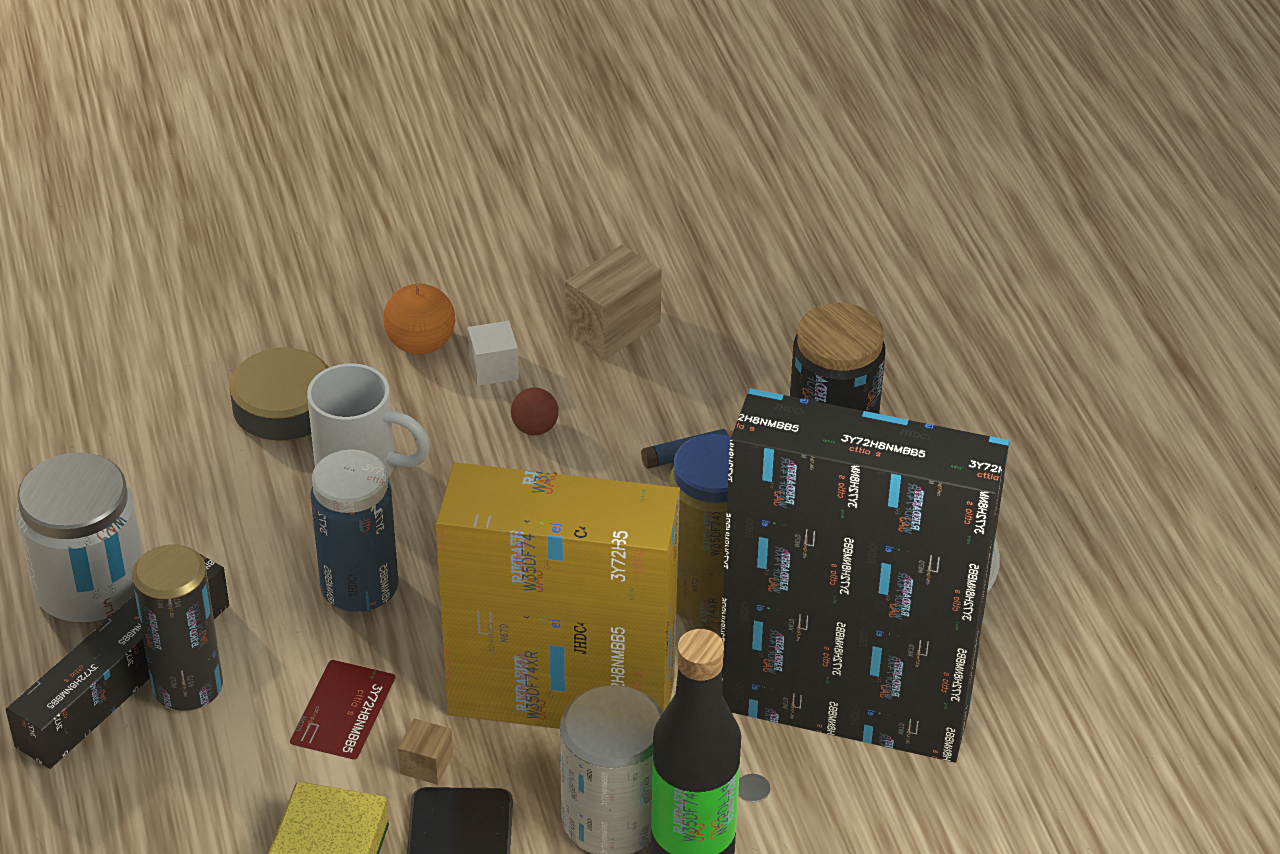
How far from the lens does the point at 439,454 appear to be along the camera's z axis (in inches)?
86.54

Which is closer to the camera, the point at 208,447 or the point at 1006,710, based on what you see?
the point at 1006,710

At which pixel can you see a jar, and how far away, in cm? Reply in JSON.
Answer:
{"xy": [839, 357], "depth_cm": 211.4}

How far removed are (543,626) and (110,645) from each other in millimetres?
334

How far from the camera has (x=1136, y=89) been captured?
2566mm

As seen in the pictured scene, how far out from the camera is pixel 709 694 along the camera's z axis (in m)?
1.758

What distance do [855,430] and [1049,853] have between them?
0.352m

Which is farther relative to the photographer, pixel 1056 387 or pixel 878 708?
pixel 1056 387

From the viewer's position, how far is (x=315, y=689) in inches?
79.32

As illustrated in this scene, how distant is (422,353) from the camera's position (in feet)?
7.444

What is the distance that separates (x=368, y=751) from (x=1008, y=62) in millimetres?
1027

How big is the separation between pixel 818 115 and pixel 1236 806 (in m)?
0.862

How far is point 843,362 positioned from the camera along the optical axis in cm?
211.5

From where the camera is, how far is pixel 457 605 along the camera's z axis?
1910mm

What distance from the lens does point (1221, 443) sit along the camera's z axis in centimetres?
221.7

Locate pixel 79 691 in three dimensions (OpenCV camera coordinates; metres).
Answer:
(-0.411, 0.194, 1.953)

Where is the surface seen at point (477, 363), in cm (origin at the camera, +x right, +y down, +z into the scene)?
(-13.7, -5.3, 224.0)

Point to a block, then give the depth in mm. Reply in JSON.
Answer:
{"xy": [613, 302], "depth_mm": 2244}

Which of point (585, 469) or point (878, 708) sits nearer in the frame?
point (878, 708)
